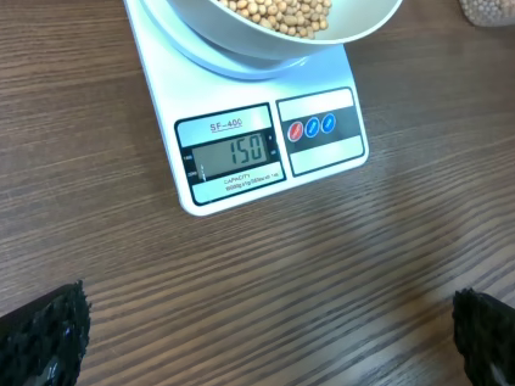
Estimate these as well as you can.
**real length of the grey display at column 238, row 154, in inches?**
1.9 in.

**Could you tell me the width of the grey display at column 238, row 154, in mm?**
20 mm.

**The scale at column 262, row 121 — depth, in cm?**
27.0 cm.

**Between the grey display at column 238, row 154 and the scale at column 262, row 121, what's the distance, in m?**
0.029 m.

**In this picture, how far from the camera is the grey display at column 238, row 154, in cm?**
26.2 cm.

